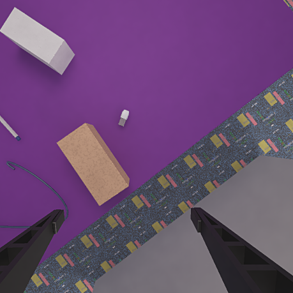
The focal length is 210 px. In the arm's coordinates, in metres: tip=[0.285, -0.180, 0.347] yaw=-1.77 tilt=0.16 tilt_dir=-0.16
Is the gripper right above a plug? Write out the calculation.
Plug: at (124, 117)
Spot straight below the gripper: (132, 163)
Offset right in the image ≈ -0.015 m
Offset up in the image ≈ 0.096 m
Image right, in the arm's axes = (cos(yaw), sin(yaw)) = (cos(-1.77), sin(-1.77)) = (-0.198, -0.980)
Image up, in the arm's axes = (-sin(yaw), cos(yaw)) = (0.980, -0.198)
Move = offset right × image right + offset up × image up = -0.015 × (-0.198, -0.980) + 0.096 × (0.980, -0.198) = (0.097, -0.004) m
Goal = tip + move = (0.285, -0.180) + (0.097, -0.004) = (0.382, -0.184) m
Length of the move = √(0.097² + (-0.004)²) = 0.097 m
Lined up (within 0.02 m)? 0.097 ≥ 0.02, so no
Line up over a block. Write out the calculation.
Block: at (38, 41)
Spot straight below the gripper: (132, 163)
Offset right in the image ≈ -0.168 m
Offset up in the image ≈ 0.234 m
Image right, in the arm's axes = (cos(yaw), sin(yaw)) = (cos(-1.77), sin(-1.77)) = (-0.198, -0.980)
Image up, in the arm's axes = (-sin(yaw), cos(yaw)) = (0.980, -0.198)
Move = offset right × image right + offset up × image up = -0.168 × (-0.198, -0.980) + 0.234 × (0.980, -0.198) = (0.263, 0.118) m
Goal = tip + move = (0.285, -0.180) + (0.263, 0.118) = (0.548, -0.062) m
Length of the move = √(0.263² + 0.118²) = 0.288 m
Lined up before the move (within 0.02 m)? 0.288 ≥ 0.02, so no
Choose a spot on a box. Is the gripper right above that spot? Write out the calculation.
Box: at (94, 162)
Spot straight below the gripper: (132, 163)
Offset right in the image ≈ -0.068 m
Offset up in the image ≈ 0.010 m
Image right, in the arm's axes = (cos(yaw), sin(yaw)) = (cos(-1.77), sin(-1.77)) = (-0.198, -0.980)
Image up, in the arm's axes = (-sin(yaw), cos(yaw)) = (0.980, -0.198)
Move = offset right × image right + offset up × image up = -0.068 × (-0.198, -0.980) + 0.010 × (0.980, -0.198) = (0.023, 0.065) m
Goal = tip + move = (0.285, -0.180) + (0.023, 0.065) = (0.308, -0.115) m
Length of the move = √(0.023² + 0.065²) = 0.069 m
Lined up (within 0.02 m)? 0.069 ≥ 0.02, so no
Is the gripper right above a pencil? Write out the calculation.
Pencil: at (7, 126)
Spot straight below the gripper: (132, 163)
Offset right in the image ≈ -0.267 m
Offset up in the image ≈ 0.085 m
Image right, in the arm's axes = (cos(yaw), sin(yaw)) = (cos(-1.77), sin(-1.77)) = (-0.198, -0.980)
Image up, in the arm's axes = (-sin(yaw), cos(yaw)) = (0.980, -0.198)
Move = offset right × image right + offset up × image up = -0.267 × (-0.198, -0.980) + 0.085 × (0.980, -0.198) = (0.136, 0.245) m
Goal = tip + move = (0.285, -0.180) + (0.136, 0.245) = (0.421, 0.065) m
Length of the move = √(0.136² + 0.245²) = 0.280 m
Lined up (within 0.02 m)? 0.280 ≥ 0.02, so no
